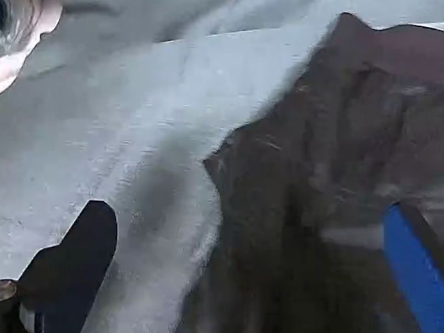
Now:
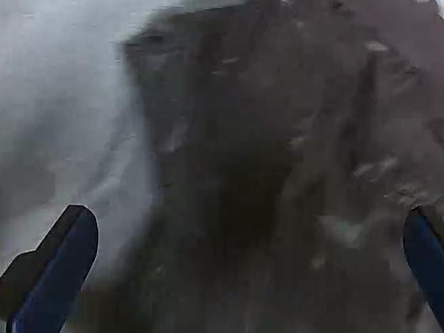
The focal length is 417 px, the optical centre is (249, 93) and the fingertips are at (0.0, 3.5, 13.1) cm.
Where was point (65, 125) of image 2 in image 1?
[168, 221]
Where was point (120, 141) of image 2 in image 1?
[208, 226]
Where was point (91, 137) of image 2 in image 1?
[187, 226]
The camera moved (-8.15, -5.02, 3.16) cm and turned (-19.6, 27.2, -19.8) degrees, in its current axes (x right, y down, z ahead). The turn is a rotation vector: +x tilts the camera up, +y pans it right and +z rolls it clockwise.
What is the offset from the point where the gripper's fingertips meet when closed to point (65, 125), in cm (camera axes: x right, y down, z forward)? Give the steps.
In image 1: (168, 221)
Lens distortion: noticeable, but triangulation still works here
Without the rotation = (168, 221) rotated by (19.6, -27.2, 19.8) degrees = (-93, 6)
Disparity in x = -93 − 65 = -158 px
Pixels from centre = -93 − 249 = -342 px
Depth = (focal length × move right − pixels from centre × move ahead) ÷ disparity = (417 × (-8.15) − (-342) × 3.16) ÷ (-158) = (-3398.55 − (-1080.72)) ÷ (-158) = -2317.83 ÷ (-158) = 14.7 cm
Right of the camera ≈ -6.9 cm
Down from the camera ≈ 1.2 cm
Offset = (right, down, depth) − fingertips = (-6.9, 1.2, 14.7) − (0.0, 3.5, 13.1) = (-6.9, -2.3, 1.6) cm
Is that point where the fingertips would close? no
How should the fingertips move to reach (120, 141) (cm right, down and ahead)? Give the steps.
In image 1: (208, 226)
Lens distortion: small
Without the rotation = (208, 226) rotated by (19.6, -27.2, 19.8) degrees = (-37, 27)
Disparity in x = -37 − 120 = -157 px
Pixels from centre = -37 − 249 = -286 px
Depth = (focal length × move right − pixels from centre × move ahead) ÷ disparity = (417 × (-8.15) − (-286) × 3.16) ÷ (-157) = (-3398.55 − (-903.76)) ÷ (-157) = -2494.79 ÷ (-157) = 15.9 cm
Right of the camera ≈ -5.1 cm
Down from the camera ≈ 1.9 cm
Offset = (right, down, depth) − fingertips = (-5.1, 1.9, 15.9) − (0.0, 3.5, 13.1) = (-5.1, -1.6, 2.8) cm
Is that point where the fingertips would close? no
